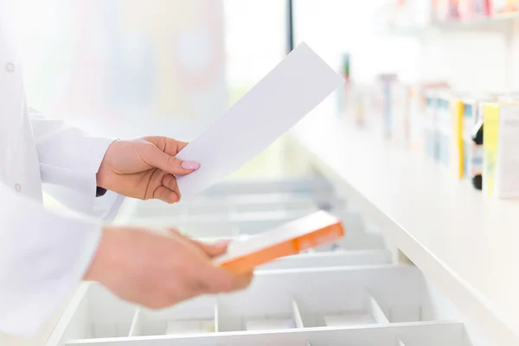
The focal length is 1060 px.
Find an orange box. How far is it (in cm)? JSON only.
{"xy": [282, 242], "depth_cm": 88.3}
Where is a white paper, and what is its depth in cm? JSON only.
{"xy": [258, 118], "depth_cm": 110.8}
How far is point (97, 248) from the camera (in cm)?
87.5
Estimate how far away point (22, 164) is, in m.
1.11
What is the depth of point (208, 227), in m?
1.60
